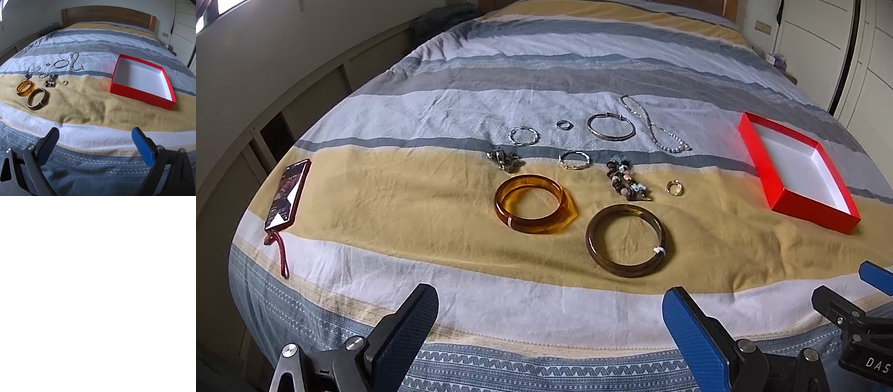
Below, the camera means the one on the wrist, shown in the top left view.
the red box @ column 140, row 93 → pixel column 89, row 169 length	8.1 in.
pixel column 109, row 84 → pixel column 159, row 94 length	7.0 in.
the red box @ column 140, row 93 z-depth	8.6 in.
pixel column 117, row 56 camera distance	16.2 in.
